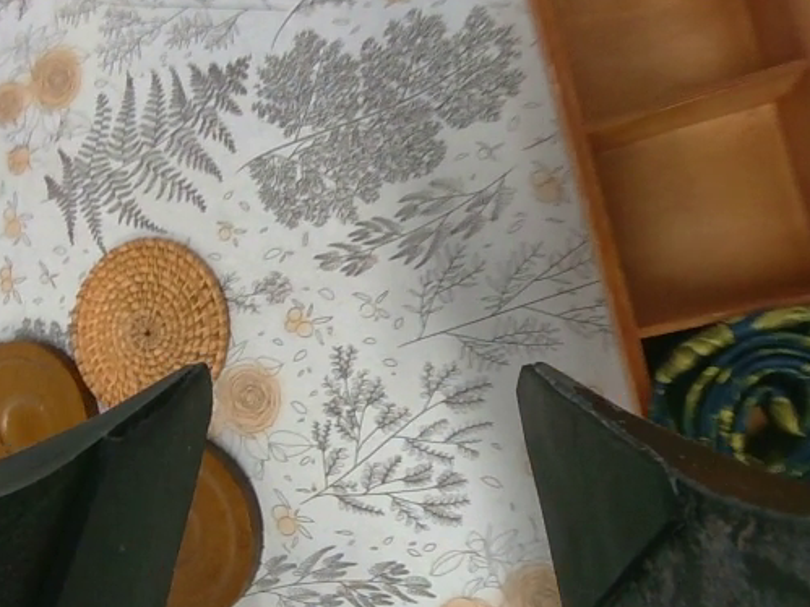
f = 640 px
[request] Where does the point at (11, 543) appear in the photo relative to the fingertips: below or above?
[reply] Below.
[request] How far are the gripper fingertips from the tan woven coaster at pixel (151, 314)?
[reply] 0.248 metres.
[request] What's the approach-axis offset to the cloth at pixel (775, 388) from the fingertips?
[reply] 0.045 metres.
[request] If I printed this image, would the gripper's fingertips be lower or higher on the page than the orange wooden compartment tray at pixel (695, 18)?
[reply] Lower.
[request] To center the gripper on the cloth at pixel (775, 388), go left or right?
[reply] Right.
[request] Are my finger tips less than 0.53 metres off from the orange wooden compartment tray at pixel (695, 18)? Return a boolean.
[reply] True
